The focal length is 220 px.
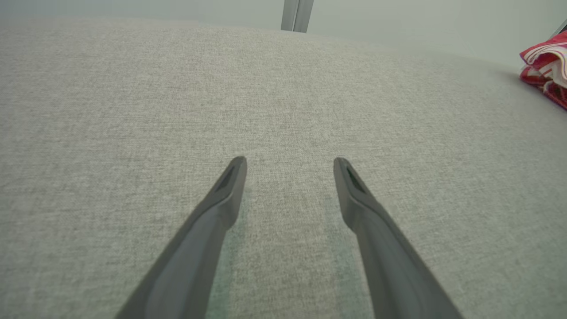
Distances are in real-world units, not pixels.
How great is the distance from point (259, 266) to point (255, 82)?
0.14 m

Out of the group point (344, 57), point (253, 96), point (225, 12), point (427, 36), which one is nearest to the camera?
point (253, 96)

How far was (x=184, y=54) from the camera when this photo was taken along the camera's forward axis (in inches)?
7.87

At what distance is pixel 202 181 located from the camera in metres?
0.12

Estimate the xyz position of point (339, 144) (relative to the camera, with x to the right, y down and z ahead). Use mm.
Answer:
(39, -5, 150)

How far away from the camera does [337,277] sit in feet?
0.32

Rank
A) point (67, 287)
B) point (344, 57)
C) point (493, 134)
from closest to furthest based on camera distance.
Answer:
1. point (67, 287)
2. point (493, 134)
3. point (344, 57)

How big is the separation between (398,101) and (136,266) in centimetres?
22.5

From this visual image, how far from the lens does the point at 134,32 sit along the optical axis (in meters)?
0.22

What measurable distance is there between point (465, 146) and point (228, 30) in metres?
0.28

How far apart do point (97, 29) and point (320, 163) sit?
0.27m

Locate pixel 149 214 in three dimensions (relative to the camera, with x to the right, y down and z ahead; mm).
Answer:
(-63, 30, 99)

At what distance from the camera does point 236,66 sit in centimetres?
19.8

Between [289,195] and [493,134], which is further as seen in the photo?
[493,134]

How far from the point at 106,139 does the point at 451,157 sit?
23.5 centimetres

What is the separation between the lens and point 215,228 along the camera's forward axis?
0.232ft

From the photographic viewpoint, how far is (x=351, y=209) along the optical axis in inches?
3.13

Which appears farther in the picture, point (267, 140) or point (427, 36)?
point (427, 36)

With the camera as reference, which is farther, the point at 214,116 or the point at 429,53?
the point at 429,53

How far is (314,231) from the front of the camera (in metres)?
0.11

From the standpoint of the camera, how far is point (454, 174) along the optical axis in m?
0.15

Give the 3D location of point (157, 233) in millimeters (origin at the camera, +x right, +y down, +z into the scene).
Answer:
(-56, 37, 95)

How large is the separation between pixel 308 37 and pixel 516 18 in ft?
2.91
